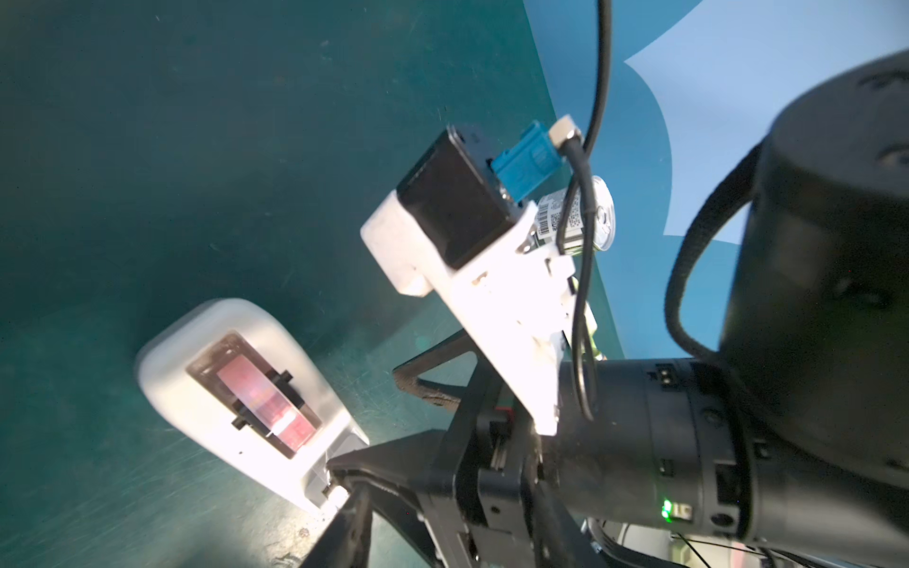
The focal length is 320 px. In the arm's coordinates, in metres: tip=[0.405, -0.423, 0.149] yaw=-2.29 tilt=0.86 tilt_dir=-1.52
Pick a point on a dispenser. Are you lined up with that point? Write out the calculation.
Dispenser: pixel (197, 344)
Going straight down, the gripper lands at: (432, 460)
Error right in the image ≈ -0.059 m
Error up in the image ≈ 0.033 m
Image right, in the arm's axes = (cos(yaw), sin(yaw)) = (cos(-2.29), sin(-2.29)) = (-0.659, -0.752)
Image up, in the arm's axes = (-sin(yaw), cos(yaw)) = (0.752, -0.659)
Move = error right × image right + error up × image up = -0.059 × (-0.659, -0.752) + 0.033 × (0.752, -0.659) = (0.064, 0.023) m
New position = tip + move = (0.405, -0.423) + (0.064, 0.023) = (0.469, -0.400) m
Length of the move = √(0.064² + 0.023²) = 0.068 m
Lined up (within 0.02 m)? 0.068 ≥ 0.02, so no
